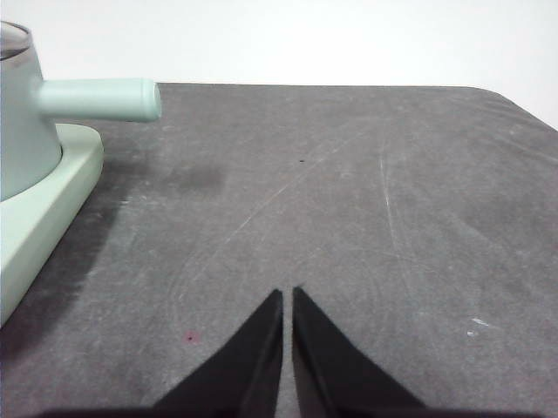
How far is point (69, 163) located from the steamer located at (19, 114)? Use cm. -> approx. 5.9 cm
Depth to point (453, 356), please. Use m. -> approx. 0.245 m
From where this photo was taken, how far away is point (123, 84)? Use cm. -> approx. 28.3 cm
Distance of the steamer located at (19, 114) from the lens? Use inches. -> approx. 10.4 in
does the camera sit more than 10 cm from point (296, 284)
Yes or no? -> yes
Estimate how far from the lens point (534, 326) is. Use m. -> approx. 0.268 m
